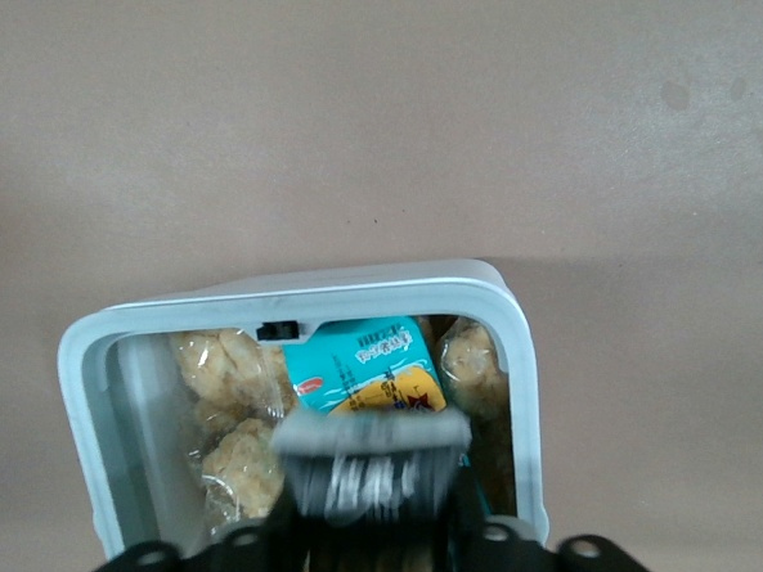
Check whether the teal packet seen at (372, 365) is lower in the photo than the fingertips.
No.
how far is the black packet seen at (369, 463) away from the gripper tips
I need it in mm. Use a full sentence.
From the fingertips, the distance to the black packet seen at (369, 463) comes to 34 mm.
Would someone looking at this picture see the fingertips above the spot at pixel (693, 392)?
No.
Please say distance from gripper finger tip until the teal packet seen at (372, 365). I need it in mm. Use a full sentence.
Distance from the claw tips to the teal packet seen at (372, 365) is estimated at 43 mm.
